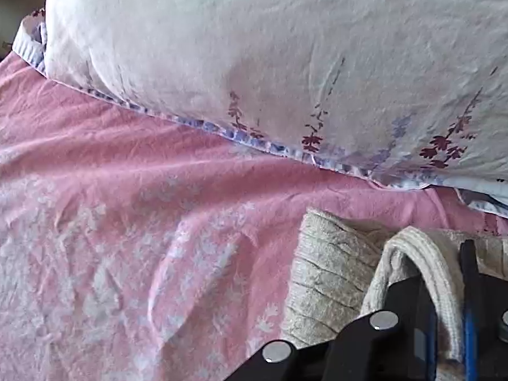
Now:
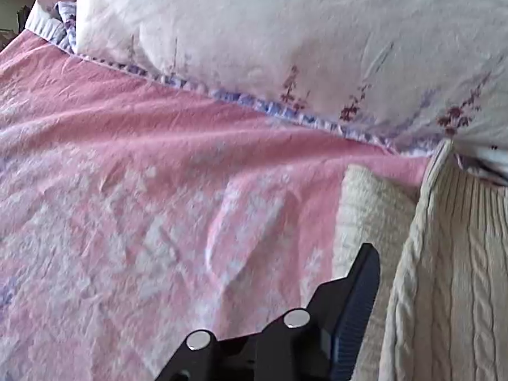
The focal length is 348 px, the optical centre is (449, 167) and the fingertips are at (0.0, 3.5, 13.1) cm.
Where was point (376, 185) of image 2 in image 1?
[334, 235]
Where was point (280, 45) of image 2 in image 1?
[212, 66]
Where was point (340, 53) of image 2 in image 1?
[280, 72]
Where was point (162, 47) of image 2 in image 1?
[110, 73]
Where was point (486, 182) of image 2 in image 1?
[492, 217]
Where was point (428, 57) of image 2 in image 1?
[394, 73]
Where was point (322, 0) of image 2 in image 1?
[251, 9]
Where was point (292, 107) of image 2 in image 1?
[251, 135]
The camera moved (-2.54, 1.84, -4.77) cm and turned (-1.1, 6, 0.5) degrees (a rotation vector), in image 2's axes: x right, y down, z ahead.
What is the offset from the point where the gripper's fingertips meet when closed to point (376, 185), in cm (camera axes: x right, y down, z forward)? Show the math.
In image 1: (334, 235)
Lens distortion: small
Without the rotation = (334, 235) rotated by (1.1, -6, -0.5) degrees = (293, 232)
Parallax in x = 293 - 376 = -83 px
Pixels from centre = 293 - 449 = -156 px
Depth = (focal length * move right - pixels from centre * move ahead) / parallax = (348 * (-2.54) - (-156) * (-4.77)) / (-83) = (-883.92 - 744.12) / (-83) = -1628.04 / (-83) = 19.6 cm
Right of the camera = (x - centre x) * depth / focal length = (376 - 449) * 19.6 / 348 = -4.1 cm
Down from the camera = (y - centre y) * depth / focal length = (185 - 167) * 19.6 / 348 = 1.0 cm
From the fingertips = (right, down, depth) - fingertips = (-4.1, 1.0, 19.6) - (0.0, 3.5, 13.1) = (-4.1, -2.5, 6.5) cm
Would closing now pinch that exact spot? no
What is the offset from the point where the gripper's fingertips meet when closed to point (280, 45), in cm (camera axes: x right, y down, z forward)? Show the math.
In image 1: (212, 66)
Lens distortion: too large to triangulate
Depth ~ 15.2 cm
Right of the camera ~ -8.5 cm
Down from the camera ~ -6.1 cm
From the fingertips = (right, down, depth) - fingertips = (-8.5, -6.1, 15.2) - (0.0, 3.5, 13.1) = (-8.5, -9.6, 2.1) cm
Would closing now pinch that exact spot? no
